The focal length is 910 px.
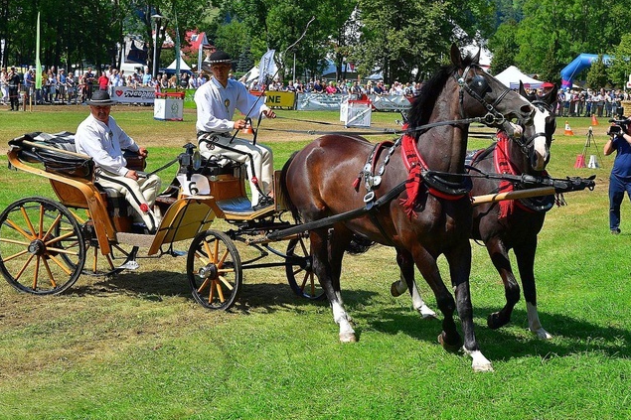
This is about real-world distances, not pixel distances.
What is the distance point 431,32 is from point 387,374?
61.1 metres

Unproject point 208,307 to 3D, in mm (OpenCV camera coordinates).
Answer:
(-1106, 1004, 9402)

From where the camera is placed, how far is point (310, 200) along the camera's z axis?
9.08 m

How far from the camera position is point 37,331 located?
841 cm

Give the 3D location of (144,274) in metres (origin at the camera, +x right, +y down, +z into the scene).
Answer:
(-2.08, 0.79, 11.09)

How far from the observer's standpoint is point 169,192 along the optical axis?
10.6m

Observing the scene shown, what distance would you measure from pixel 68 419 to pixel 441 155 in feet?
11.9

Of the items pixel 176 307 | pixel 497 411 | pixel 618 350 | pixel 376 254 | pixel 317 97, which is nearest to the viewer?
pixel 497 411

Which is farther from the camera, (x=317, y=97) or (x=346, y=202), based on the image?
(x=317, y=97)

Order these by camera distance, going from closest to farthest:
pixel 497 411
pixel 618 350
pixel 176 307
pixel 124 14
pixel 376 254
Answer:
1. pixel 497 411
2. pixel 618 350
3. pixel 176 307
4. pixel 376 254
5. pixel 124 14

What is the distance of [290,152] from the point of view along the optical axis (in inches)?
978

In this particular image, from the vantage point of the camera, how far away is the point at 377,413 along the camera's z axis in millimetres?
6257

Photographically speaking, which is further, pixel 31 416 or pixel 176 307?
pixel 176 307

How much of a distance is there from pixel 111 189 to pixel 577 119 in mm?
47380

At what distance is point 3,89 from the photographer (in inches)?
1691

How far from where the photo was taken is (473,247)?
13547 mm

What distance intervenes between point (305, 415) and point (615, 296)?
493 centimetres

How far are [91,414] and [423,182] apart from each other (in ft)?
10.5

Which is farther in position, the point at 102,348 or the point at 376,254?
the point at 376,254

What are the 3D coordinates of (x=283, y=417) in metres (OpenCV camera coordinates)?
(-0.22, 1.42, 6.23)

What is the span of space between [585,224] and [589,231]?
80cm

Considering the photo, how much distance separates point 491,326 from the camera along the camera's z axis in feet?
27.9

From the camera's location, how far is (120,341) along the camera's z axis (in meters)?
8.22
